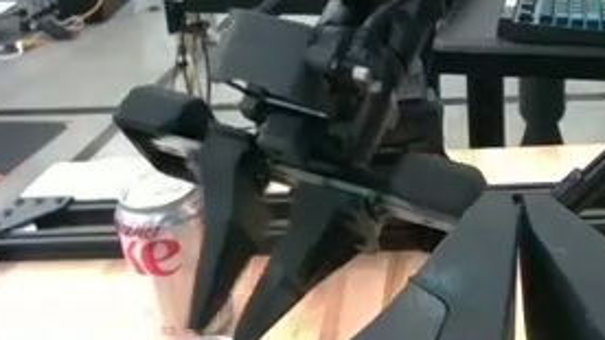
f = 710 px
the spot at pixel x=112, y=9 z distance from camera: 173.6 in
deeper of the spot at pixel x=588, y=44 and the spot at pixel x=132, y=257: The spot at pixel x=588, y=44
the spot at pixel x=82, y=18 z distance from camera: 168.3 in
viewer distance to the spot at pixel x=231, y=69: 12.0 in
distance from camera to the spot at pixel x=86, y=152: 112.7 in
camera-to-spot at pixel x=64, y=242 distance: 27.5 in
